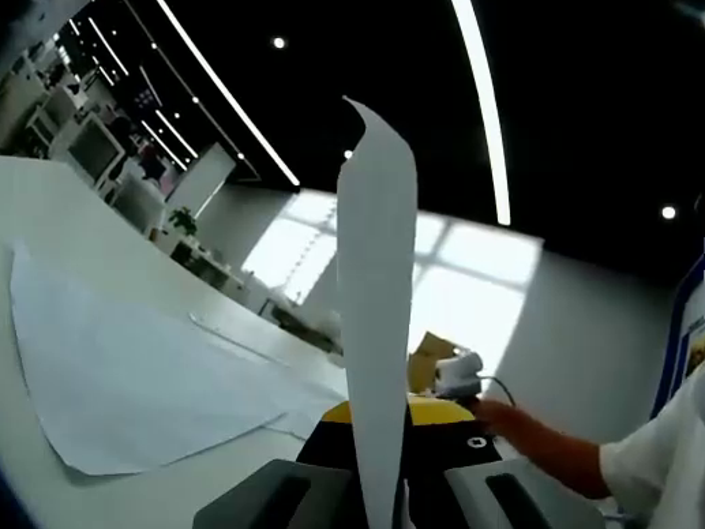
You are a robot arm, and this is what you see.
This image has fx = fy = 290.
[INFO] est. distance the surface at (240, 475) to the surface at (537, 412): 2.50 m
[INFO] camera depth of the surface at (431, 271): 3.02 m
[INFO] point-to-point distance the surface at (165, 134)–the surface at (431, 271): 7.34 m
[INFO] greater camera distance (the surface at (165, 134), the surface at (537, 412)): the surface at (165, 134)
